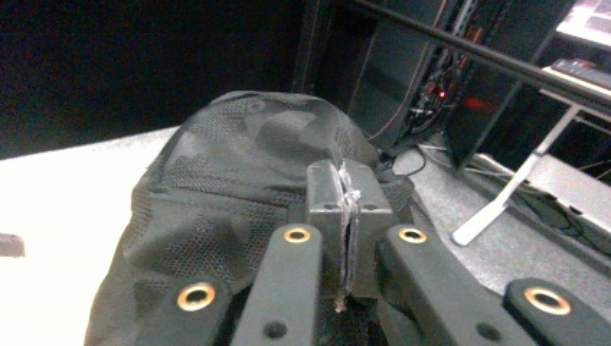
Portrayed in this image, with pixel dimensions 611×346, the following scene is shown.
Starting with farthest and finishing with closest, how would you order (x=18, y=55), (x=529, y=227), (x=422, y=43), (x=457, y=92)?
(x=457, y=92) > (x=529, y=227) > (x=422, y=43) > (x=18, y=55)

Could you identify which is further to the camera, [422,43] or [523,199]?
[523,199]

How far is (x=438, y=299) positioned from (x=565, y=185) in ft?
5.57

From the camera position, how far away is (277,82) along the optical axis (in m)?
1.47

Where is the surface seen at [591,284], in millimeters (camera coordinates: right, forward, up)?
(1248, 1351, -482)

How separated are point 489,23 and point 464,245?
1184 millimetres

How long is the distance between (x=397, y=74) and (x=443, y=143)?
835 millimetres

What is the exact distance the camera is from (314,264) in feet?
0.21

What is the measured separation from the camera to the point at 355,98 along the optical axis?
5.461 feet

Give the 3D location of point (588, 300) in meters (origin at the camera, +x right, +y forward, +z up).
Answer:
(1.174, 1.285, -0.523)

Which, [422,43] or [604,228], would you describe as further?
[604,228]

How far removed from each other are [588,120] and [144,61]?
1643mm

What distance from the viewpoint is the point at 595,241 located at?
5.184 feet

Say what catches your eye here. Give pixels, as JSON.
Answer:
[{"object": "cap", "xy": [231, 166]}]

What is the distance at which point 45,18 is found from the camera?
0.76 metres

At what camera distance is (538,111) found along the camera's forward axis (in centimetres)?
169.9

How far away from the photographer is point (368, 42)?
1.40 metres

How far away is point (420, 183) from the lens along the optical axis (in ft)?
5.58
